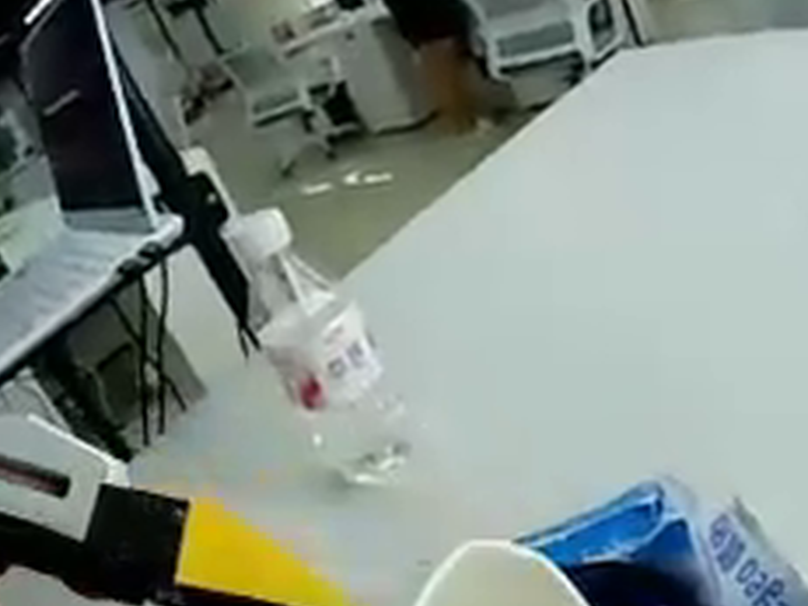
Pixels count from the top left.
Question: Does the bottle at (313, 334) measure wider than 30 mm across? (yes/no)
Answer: Yes.

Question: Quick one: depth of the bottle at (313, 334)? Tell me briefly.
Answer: The bottle at (313, 334) sits 399 mm from the camera.

